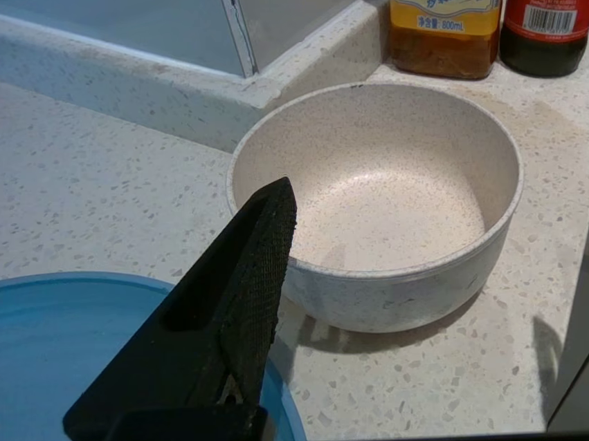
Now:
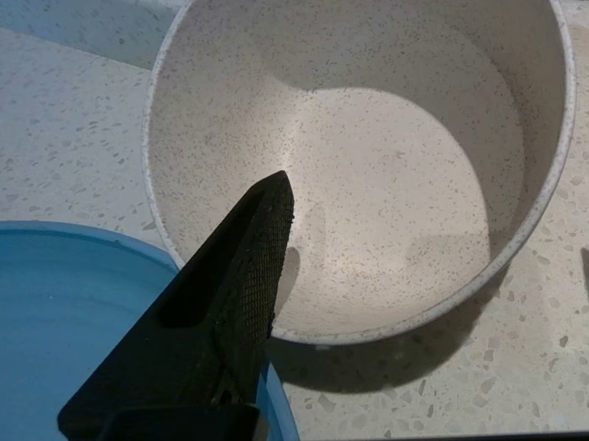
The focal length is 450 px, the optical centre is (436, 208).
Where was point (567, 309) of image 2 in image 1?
[520, 344]
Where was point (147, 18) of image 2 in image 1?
[178, 96]
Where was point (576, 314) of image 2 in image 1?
[526, 348]
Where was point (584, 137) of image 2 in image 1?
[540, 200]
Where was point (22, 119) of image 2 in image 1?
[65, 178]
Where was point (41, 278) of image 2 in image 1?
[90, 317]
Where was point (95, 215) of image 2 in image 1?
[130, 263]
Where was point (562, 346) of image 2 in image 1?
[514, 374]
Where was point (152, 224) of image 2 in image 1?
[179, 272]
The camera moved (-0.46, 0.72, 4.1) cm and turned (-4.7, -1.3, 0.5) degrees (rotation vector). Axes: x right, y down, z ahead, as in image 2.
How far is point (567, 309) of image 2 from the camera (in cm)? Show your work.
Match in image 1: (520, 344)
Lens distortion: small
Corrected for the turn = (520, 344) rotated by (4.7, 1.3, -0.5) degrees = (530, 304)
Disparity in x = 530 - 567 = -37 px
Pixels from centre = 530 - 436 = 94 px
Depth = (focal length * move right - pixels from centre * move ahead) / disparity = (450 * (-0.46) - 94 * 4.1) / (-37) = (-207 - 385.4) / (-37) = -592.4 / (-37) = 16.0 cm
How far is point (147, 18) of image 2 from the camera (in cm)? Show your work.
Match in image 1: (178, 96)
Lens distortion: small
Corrected for the turn = (178, 96) rotated by (4.7, 1.3, -0.5) degrees = (184, 60)
Disparity in y = 60 - 18 = 42 px
Pixels from centre = 60 - 208 = -148 px
Depth = (focal length * move down - pixels from centre * move ahead) / disparity = (450 * 0.72 - (-148) * 4.1) / 42 = (324 - (-606.8)) / 42 = 930.8 / 42 = 22.2 cm
